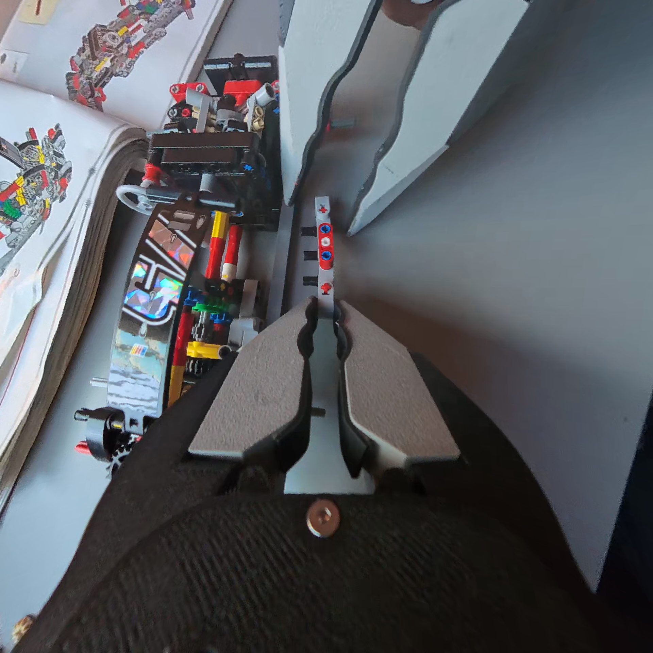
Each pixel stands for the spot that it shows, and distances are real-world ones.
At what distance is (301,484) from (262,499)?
10.9 centimetres

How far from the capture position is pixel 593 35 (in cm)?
15.7

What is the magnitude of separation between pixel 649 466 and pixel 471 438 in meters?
0.14

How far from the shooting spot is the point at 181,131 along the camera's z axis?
15.1 centimetres

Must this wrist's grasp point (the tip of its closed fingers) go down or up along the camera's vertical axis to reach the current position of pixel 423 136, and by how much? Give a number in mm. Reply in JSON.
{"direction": "up", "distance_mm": 64}

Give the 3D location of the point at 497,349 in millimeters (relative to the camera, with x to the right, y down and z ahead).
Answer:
(89, 12, 142)

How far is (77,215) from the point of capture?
0.17 metres

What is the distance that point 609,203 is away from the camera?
0.469 ft

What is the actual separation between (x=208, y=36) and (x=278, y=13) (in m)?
0.05

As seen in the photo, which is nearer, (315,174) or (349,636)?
(349,636)

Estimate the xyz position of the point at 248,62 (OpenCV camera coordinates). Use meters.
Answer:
(-0.044, -0.149, 0.154)

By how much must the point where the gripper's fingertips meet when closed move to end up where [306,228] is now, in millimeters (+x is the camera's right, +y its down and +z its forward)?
(-11, -40, 0)

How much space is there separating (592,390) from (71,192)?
311 millimetres

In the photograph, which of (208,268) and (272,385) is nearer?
(272,385)

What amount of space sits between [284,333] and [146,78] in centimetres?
23.8

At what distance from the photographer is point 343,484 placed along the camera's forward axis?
14.5 cm

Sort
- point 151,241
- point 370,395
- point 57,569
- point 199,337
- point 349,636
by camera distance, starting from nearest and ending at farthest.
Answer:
1. point 349,636
2. point 370,395
3. point 151,241
4. point 199,337
5. point 57,569

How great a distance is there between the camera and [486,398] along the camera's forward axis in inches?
5.49

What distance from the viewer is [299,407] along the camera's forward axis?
0.07m

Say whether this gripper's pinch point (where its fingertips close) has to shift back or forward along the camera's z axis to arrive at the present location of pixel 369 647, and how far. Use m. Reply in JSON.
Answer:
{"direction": "back", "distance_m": 0.115}

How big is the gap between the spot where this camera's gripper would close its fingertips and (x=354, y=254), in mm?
34

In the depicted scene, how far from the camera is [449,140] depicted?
0.11 meters

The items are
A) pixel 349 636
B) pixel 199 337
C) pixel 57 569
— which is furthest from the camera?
pixel 57 569

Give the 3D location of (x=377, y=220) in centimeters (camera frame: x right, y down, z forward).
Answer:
(3.0, -6.3, 16.2)

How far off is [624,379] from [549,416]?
0.04 metres

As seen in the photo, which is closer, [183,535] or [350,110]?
[183,535]

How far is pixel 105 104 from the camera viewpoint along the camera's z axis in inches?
8.06
